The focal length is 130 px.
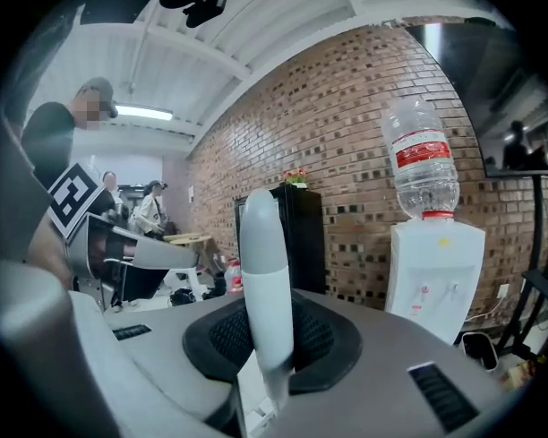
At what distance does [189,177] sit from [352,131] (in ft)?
10.524

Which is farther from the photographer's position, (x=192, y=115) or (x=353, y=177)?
(x=192, y=115)

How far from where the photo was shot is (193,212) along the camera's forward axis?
2652mm

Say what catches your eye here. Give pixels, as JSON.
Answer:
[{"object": "pale grey brush handle", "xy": [262, 259]}]

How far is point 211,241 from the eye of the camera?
2.150 m

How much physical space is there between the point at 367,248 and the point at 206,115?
332.0 centimetres

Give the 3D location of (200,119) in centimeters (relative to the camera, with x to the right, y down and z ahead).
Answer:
(-155.1, -209.5, 225.4)

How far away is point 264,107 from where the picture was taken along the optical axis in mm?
1180

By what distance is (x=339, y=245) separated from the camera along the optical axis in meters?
0.865

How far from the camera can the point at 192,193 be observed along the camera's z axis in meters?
2.624

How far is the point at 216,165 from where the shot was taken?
1.868m

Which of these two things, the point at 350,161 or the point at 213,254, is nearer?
the point at 350,161

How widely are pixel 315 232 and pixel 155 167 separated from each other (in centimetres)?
508.5

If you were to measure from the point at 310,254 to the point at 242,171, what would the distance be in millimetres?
1185

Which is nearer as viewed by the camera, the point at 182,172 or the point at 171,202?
the point at 182,172

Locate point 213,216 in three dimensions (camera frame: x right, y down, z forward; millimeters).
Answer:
(-950, -41, 2025)

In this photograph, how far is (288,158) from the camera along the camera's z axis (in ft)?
3.489

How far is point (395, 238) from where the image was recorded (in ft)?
1.432
